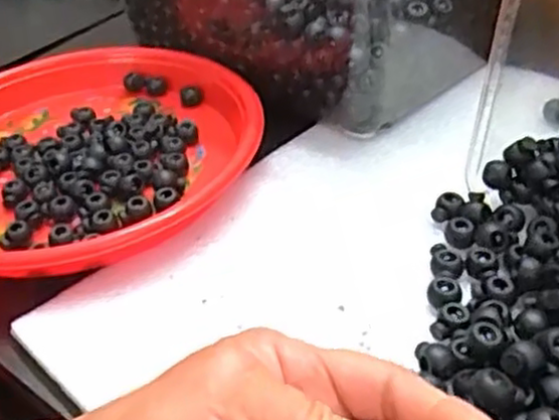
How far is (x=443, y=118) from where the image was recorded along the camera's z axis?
1.605ft

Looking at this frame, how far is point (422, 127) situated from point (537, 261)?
0.478ft

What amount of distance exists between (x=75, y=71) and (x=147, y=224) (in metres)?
0.220

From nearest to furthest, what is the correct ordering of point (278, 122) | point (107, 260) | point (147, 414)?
point (147, 414), point (107, 260), point (278, 122)

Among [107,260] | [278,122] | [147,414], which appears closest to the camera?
[147,414]

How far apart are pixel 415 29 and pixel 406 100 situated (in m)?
0.049

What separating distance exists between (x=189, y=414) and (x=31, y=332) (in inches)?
6.21

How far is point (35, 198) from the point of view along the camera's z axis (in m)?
0.417

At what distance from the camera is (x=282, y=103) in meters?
0.495

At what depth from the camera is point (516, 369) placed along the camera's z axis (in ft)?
1.000

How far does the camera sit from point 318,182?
0.448 meters

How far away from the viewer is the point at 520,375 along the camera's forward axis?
1.000 feet

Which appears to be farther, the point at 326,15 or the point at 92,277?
the point at 326,15

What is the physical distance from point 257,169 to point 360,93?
0.254 ft

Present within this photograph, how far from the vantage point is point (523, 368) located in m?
0.304

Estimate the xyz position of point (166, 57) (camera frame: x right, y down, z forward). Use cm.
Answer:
(-8.4, -11.3, 52.7)

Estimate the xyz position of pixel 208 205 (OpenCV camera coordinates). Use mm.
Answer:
(-41, -3, 421)

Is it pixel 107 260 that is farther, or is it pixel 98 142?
pixel 98 142

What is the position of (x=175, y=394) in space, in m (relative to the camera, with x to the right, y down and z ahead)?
(-0.034, 0.058, 0.238)

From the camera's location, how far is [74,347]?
367 mm

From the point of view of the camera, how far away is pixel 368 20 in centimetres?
43.1

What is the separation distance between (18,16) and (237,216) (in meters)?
0.403

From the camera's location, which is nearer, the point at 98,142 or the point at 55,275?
the point at 55,275
